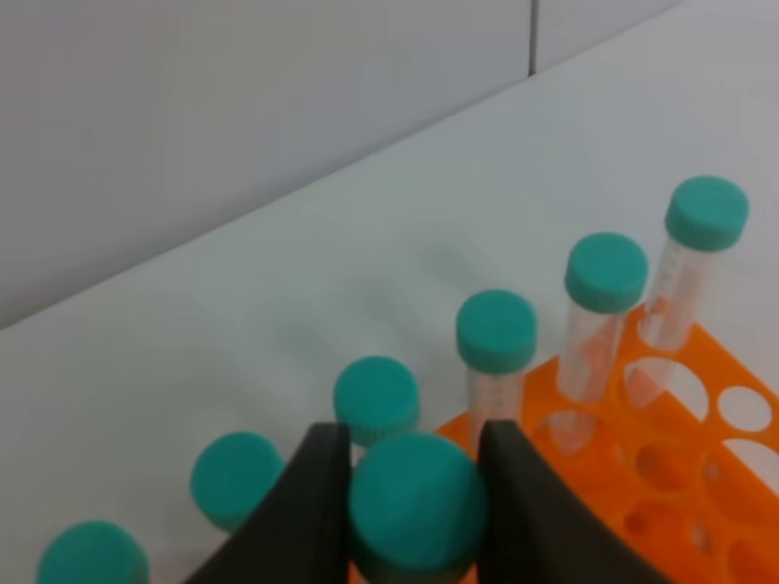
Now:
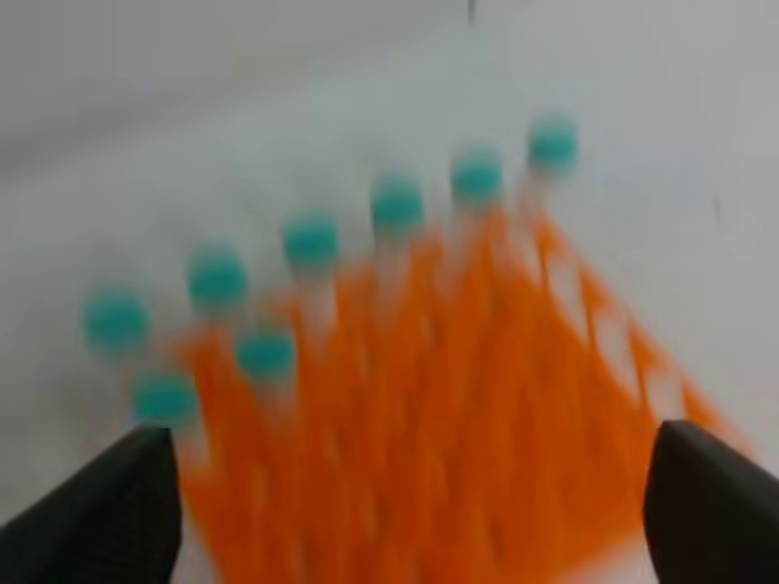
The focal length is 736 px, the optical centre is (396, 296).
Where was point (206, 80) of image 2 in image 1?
[229, 207]
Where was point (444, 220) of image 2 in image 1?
hidden
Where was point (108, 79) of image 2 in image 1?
[115, 216]
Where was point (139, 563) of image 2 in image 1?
on the gripper
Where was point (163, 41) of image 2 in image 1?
[174, 167]
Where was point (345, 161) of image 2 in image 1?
[393, 277]
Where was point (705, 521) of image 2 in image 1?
on the gripper
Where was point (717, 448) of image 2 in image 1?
on the gripper
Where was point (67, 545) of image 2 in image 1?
on the gripper
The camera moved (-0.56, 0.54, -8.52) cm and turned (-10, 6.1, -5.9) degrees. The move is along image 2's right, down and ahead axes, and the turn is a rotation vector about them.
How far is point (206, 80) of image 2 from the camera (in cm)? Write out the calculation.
Match in image 1: (229, 207)
Lens distortion: small
Without the rotation = (229, 207) rotated by (10, -6.1, 5.9) degrees = (153, 45)
Parallax in x = 153 - 206 = -53 px
Pixels from centre = 153 - 396 = -243 px
Depth = (focal length * move right - pixels from centre * move ahead) / parallax = (736 * (-0.56) - (-243) * (-8.52)) / (-53) = (-412.16 - 2070.36) / (-53) = -2482.52 / (-53) = 46.8 cm
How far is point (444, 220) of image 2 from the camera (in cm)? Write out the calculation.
Match in image 1: hidden, so can't triangulate
Estimated depth: about 45.1 cm
